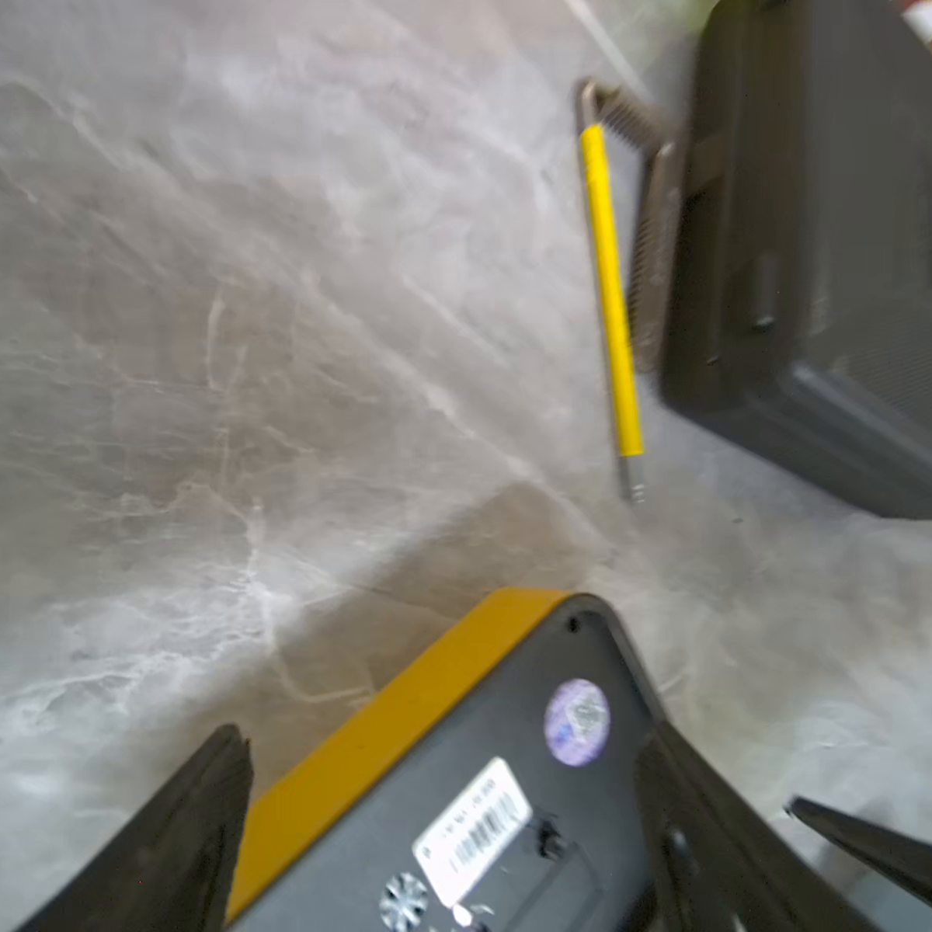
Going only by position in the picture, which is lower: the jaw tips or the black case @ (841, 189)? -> the jaw tips
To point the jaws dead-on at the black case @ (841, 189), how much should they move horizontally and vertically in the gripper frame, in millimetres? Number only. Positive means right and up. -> [167, 85]
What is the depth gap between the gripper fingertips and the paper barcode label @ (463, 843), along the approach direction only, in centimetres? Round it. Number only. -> 2
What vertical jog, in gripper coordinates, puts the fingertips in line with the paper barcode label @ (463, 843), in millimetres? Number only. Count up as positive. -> -61
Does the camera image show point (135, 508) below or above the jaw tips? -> above
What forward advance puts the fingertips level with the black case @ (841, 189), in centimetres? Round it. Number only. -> 18
